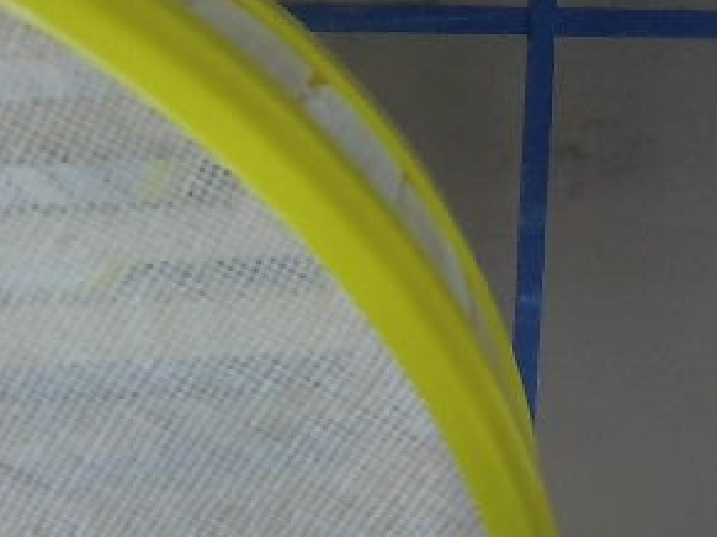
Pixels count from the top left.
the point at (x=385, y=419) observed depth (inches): 5.9
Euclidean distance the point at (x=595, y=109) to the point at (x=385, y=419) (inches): 11.0
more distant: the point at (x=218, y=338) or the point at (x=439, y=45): point at (x=439, y=45)
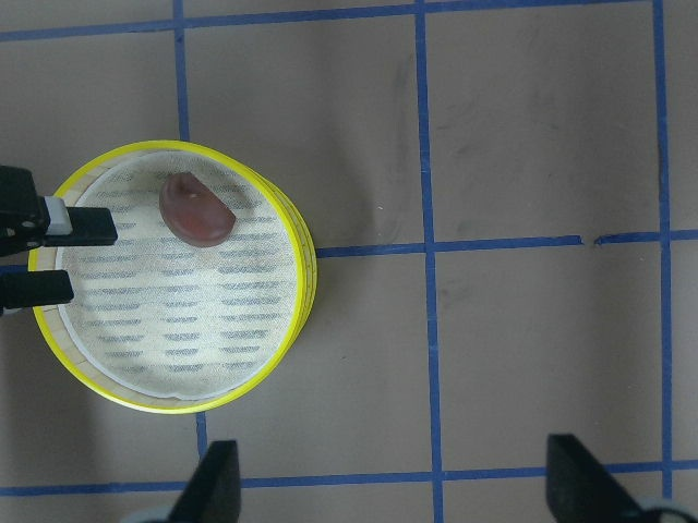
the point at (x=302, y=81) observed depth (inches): 19.8
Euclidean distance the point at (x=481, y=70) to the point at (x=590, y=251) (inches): 8.3
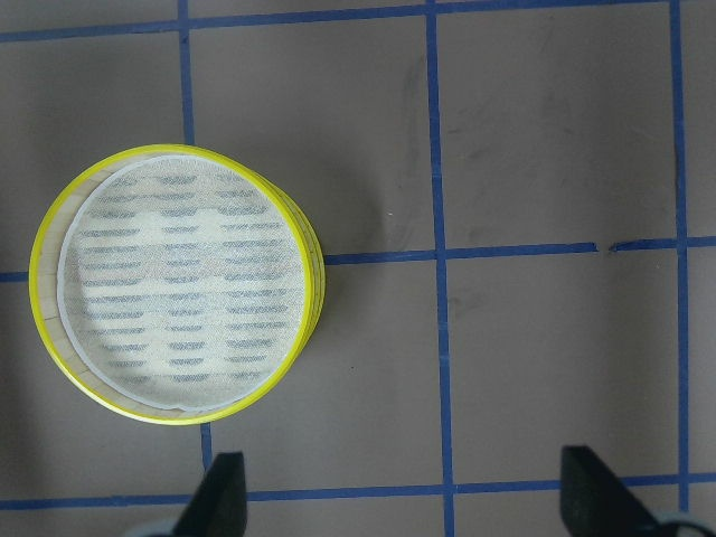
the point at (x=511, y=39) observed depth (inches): 19.6
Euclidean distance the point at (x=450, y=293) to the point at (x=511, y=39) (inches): 10.0
